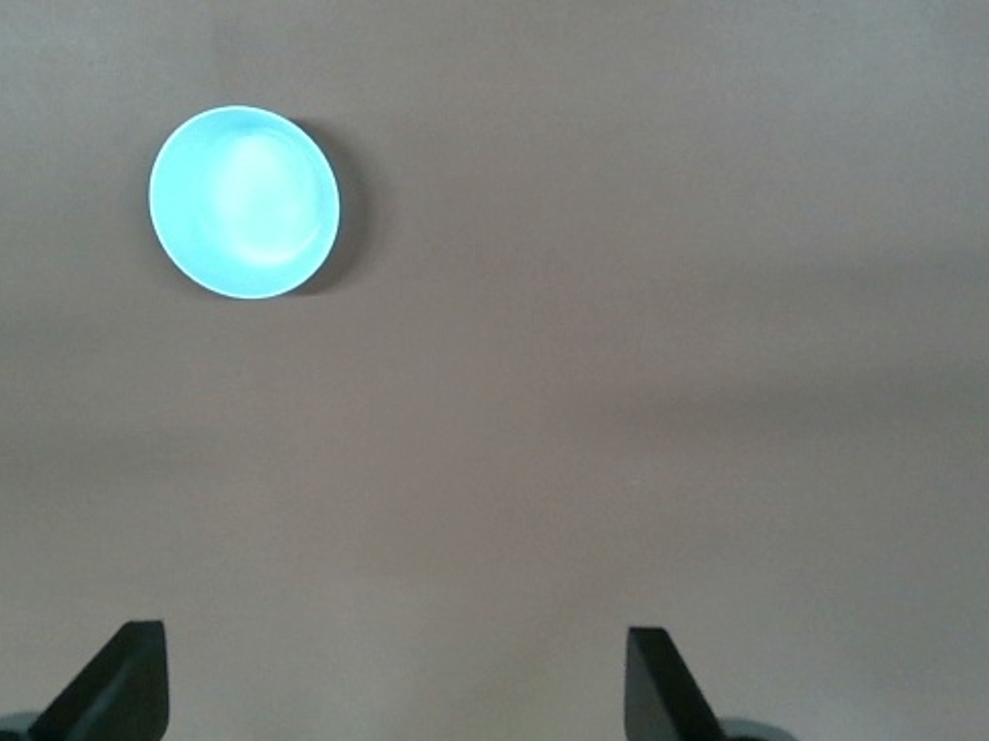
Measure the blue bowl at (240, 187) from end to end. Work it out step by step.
Physical size ~ 12.3 cm
Opposite edges: (244, 108), (244, 297)
Size in the image = 297 - 108 = 189 px
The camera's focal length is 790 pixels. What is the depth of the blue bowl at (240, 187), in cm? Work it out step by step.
Depth = focal length * physical size / size in the image = 790 * 12.3 / 189 = 51.4 cm
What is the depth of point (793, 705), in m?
0.653
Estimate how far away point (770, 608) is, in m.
0.625
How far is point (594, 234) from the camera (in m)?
0.539
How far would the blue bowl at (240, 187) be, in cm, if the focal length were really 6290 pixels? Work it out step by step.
Depth = focal length * physical size / size in the image = 6290 * 12.3 / 189 = 409.3 cm
